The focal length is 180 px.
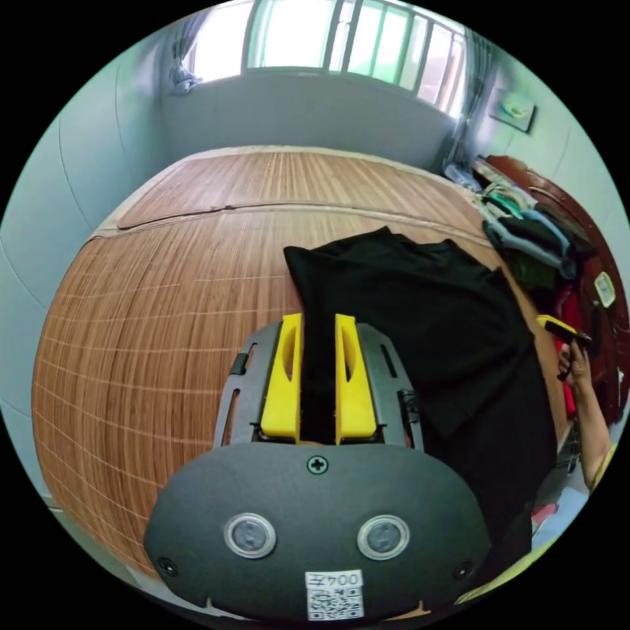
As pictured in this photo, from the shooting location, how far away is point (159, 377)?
0.199 m

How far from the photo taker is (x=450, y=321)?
0.928 ft

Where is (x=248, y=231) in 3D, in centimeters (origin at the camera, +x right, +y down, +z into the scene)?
(-14.4, -18.7, 35.0)

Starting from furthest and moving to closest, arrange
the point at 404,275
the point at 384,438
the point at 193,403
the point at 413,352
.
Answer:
1. the point at 404,275
2. the point at 413,352
3. the point at 193,403
4. the point at 384,438

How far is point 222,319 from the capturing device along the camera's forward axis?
9.96 inches

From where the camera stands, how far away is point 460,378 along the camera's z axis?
228 mm

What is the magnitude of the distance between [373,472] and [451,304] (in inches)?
14.45

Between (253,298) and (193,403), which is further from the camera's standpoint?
(253,298)

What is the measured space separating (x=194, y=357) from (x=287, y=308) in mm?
152

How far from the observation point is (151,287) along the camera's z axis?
0.865 feet

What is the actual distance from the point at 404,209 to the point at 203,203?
613mm

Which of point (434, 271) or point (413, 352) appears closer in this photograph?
point (413, 352)

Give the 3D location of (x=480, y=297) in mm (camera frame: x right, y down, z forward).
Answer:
(383, -55, 331)

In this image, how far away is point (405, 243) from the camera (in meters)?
0.383

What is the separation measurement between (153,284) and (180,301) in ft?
0.311

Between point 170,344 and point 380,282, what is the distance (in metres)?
0.348

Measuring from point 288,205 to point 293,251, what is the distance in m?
0.198

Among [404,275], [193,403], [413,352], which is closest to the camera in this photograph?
[193,403]

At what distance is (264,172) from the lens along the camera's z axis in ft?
1.745

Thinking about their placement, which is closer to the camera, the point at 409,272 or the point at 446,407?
the point at 446,407

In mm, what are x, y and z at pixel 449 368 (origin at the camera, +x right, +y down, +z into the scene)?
(201, 72, 235)

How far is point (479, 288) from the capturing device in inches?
13.84

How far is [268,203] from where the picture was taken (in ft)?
1.353
